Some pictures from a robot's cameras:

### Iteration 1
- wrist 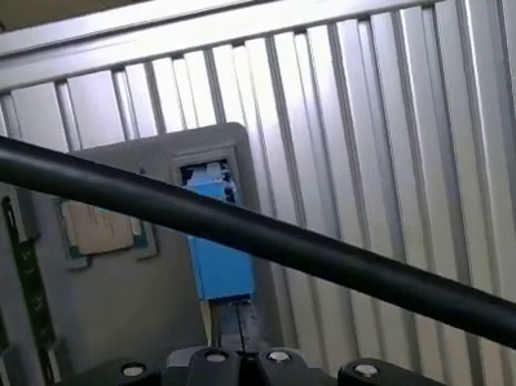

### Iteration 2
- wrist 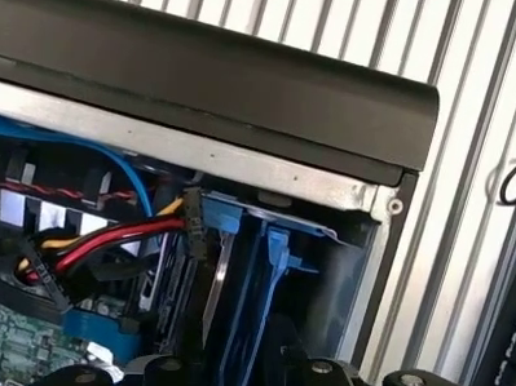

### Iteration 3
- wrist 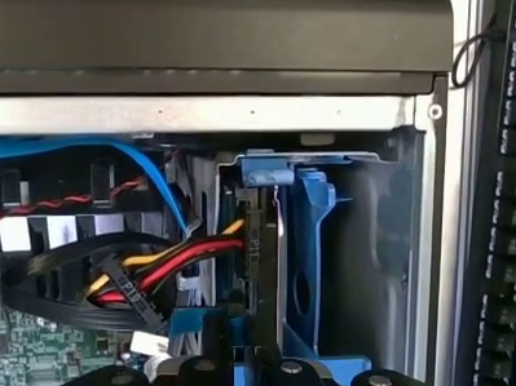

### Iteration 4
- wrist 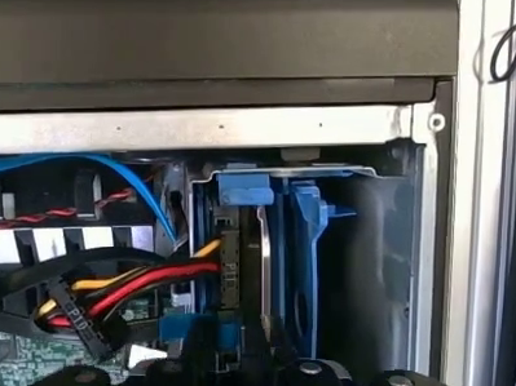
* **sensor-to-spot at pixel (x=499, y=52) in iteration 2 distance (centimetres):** 35.0
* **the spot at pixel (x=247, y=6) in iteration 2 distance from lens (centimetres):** 33.7
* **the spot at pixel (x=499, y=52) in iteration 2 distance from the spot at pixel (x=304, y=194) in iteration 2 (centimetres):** 24.8
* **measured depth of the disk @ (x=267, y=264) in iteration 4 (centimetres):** 17.1
